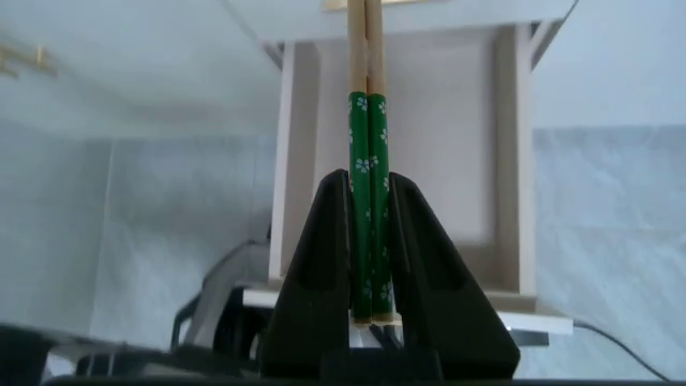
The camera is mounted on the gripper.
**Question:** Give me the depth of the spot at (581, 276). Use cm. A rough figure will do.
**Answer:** Close to 88 cm.

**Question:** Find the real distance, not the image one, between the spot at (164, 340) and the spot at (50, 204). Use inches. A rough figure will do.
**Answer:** Close to 21 in.

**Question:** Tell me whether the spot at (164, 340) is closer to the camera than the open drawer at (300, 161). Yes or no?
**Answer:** no

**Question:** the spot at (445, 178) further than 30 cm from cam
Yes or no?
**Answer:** yes

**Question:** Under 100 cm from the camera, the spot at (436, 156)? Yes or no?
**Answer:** yes

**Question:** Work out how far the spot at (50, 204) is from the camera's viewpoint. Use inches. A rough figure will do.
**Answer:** Roughly 40 in from the viewpoint.

